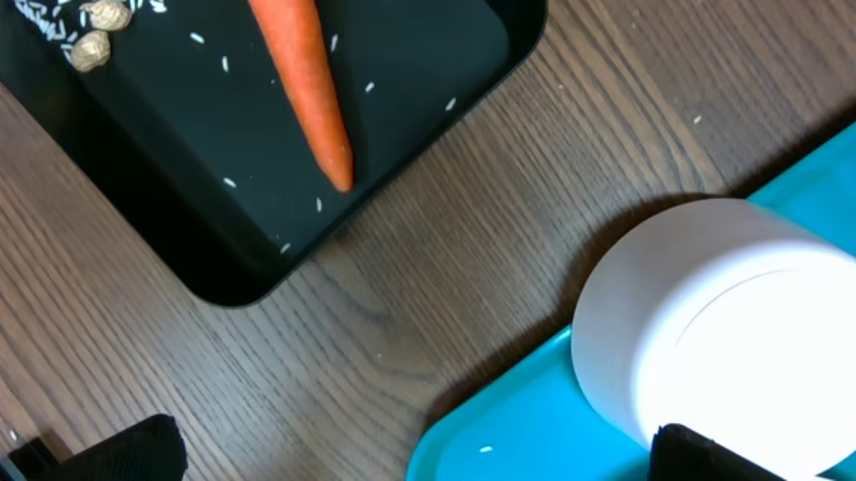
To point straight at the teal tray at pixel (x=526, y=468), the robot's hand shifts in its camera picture down.
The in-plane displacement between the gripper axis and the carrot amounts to 5 centimeters to the left and 6 centimeters up.
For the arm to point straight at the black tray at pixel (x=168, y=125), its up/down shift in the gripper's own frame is 3 centimeters up.
